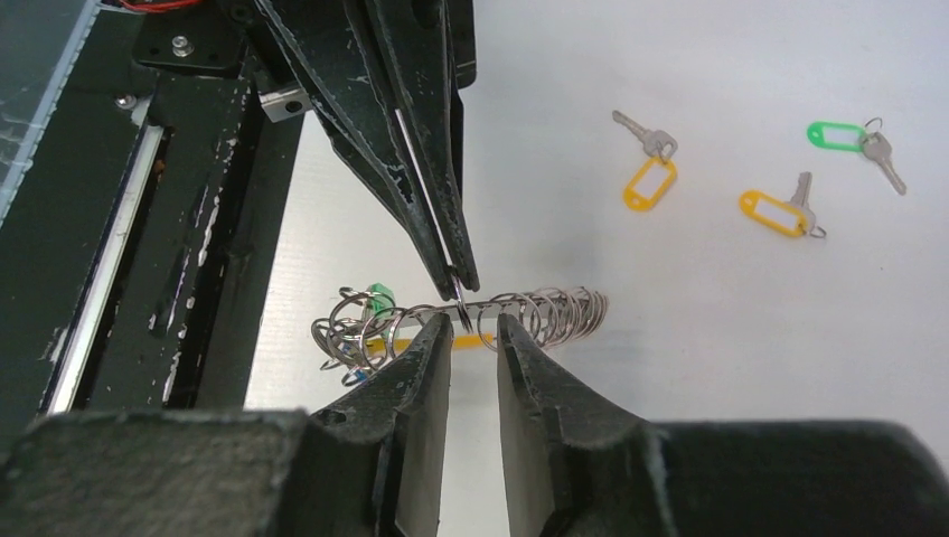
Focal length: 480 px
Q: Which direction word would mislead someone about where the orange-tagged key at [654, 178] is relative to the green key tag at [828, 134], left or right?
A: right
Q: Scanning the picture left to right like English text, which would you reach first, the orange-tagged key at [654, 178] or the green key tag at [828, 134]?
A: the orange-tagged key
